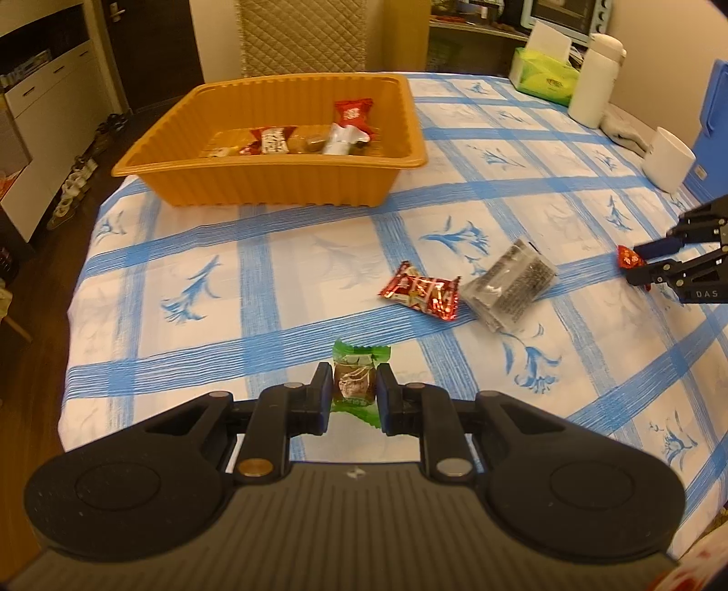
Prompt: how far is it the green tissue box at 544,75 to the spot at pixel 279,269
[mm]
Don't guess: give 'n/a' if it isn't shown.
Response: 610 millimetres

Prompt: Which of the spot at pixel 137,235 and the spot at pixel 524,91 is the camera farther from?
Response: the spot at pixel 524,91

Prompt: Point to a red foil snack. Don't guess: give 'n/a' if it isn't shown.
Response: 421,291

Prompt: Give a pixel on the white flask, and its distance along the optical axis in mm. Don't guess: give 'n/a' if it isn't shown.
Response: 596,82, 390 millimetres

Prompt: Is a blue-checked tablecloth visible?
Response: yep

Prompt: Tell me the distance between the camera and the spot at pixel 246,197. [mm]
Response: 283 millimetres

